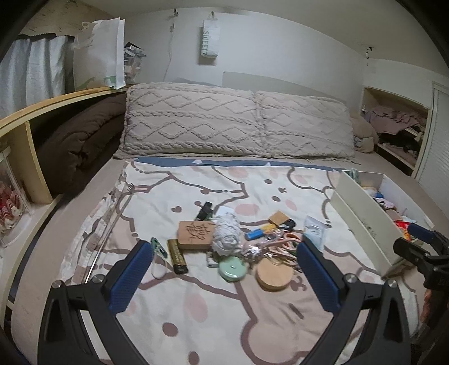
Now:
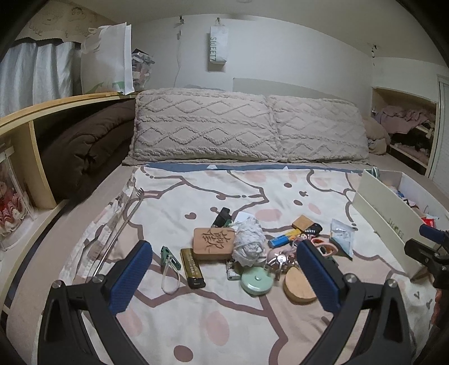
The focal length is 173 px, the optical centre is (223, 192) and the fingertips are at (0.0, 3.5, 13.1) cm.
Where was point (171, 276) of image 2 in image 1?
[159, 263]
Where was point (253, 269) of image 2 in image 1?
[230, 258]
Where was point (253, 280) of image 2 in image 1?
[229, 268]
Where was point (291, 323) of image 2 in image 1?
[261, 306]
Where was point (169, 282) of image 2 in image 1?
[157, 268]
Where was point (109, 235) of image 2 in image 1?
[104, 227]
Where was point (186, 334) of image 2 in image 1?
[172, 313]
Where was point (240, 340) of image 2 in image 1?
[217, 319]
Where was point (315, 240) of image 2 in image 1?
[288, 234]
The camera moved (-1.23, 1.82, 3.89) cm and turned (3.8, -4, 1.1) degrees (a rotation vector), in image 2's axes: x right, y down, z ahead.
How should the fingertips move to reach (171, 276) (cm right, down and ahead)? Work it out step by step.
In image 1: (159, 263)
Lens distortion: too large to triangulate
Depth ~ 22.5 cm
Right of the camera ~ -7.6 cm
Down from the camera ~ 12.4 cm
Offset = (right, down, depth) - fingertips = (-7.6, 12.4, 22.5) - (0.0, 3.5, 13.1) = (-7.6, 8.9, 9.4) cm
Between the fingers? no
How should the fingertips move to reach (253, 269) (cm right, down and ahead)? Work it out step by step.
In image 1: (230, 258)
Lens distortion: small
With the camera's turn undone = (230, 258) rotated by (-3.8, 4, -1.1) degrees = (244, 272)
Disparity in x = 244 - 253 = -9 px, too small to triangulate
Depth ~ 24.6 cm
Right of the camera ~ 4.8 cm
Down from the camera ~ 11.9 cm
Offset = (right, down, depth) - fingertips = (4.8, 11.9, 24.6) - (0.0, 3.5, 13.1) = (4.8, 8.4, 11.5) cm
Between the fingers? no
